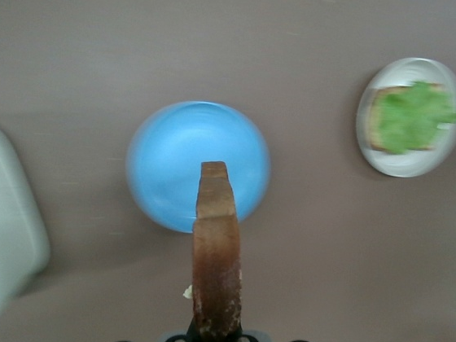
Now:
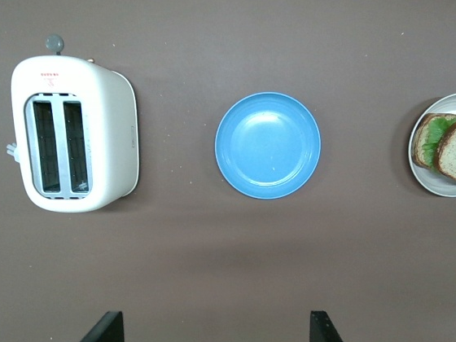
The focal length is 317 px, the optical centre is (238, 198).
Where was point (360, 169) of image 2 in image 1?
[312, 168]
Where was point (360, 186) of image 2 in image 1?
[316, 186]
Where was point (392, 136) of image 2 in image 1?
[339, 122]
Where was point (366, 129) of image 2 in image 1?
[309, 120]
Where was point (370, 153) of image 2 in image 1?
[319, 147]
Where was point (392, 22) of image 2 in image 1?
out of view
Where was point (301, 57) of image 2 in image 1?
[216, 49]
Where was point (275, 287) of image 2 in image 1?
[248, 318]
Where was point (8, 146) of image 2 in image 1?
out of view
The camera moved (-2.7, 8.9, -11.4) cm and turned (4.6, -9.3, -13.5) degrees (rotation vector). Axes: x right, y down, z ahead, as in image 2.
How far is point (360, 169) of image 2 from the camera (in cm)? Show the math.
Same point in image 1: (312, 168)
Lens distortion: small
With the camera's turn undone = (312, 168) rotated by (-4.6, 9.3, 13.5) degrees = (371, 218)
Parallax in y = 218 - 169 = 49 px
Pixels from centre = 218 - 198 = 20 px
Depth = (focal length * move down - pixels from centre * move ahead) / parallax = (317 * 8.9 - 20 * (-11.4)) / 49 = (2821.3 - (-228)) / 49 = 3049.3 / 49 = 62.2 cm
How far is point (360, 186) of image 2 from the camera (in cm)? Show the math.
Same point in image 1: (316, 186)
Lens distortion: small
With the camera's turn undone = (316, 186) rotated by (-4.6, 9.3, 13.5) degrees = (371, 237)
Parallax in y = 237 - 186 = 51 px
Pixels from centre = 237 - 198 = 39 px
Depth = (focal length * move down - pixels from centre * move ahead) / parallax = (317 * 8.9 - 39 * (-11.4)) / 51 = (2821.3 - (-444.6)) / 51 = 3265.9 / 51 = 64.0 cm
